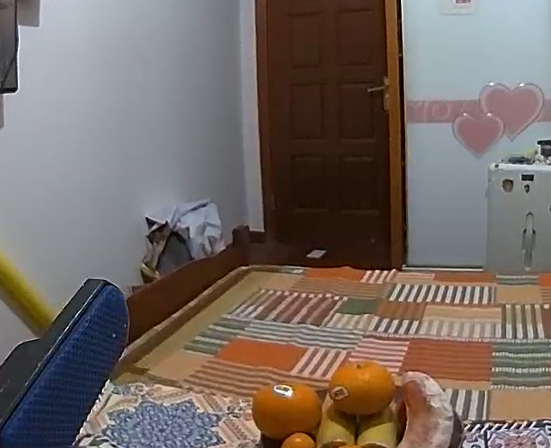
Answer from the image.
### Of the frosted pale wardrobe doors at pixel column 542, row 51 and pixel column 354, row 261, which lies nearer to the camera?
The frosted pale wardrobe doors at pixel column 542, row 51

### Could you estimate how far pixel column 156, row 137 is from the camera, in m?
2.36 m

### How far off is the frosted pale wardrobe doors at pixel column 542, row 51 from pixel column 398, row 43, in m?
0.65 m

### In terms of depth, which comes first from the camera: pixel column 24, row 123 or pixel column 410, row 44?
Pixel column 24, row 123

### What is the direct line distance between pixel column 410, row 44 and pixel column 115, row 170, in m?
1.39 m

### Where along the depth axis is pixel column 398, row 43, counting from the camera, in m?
2.20 m

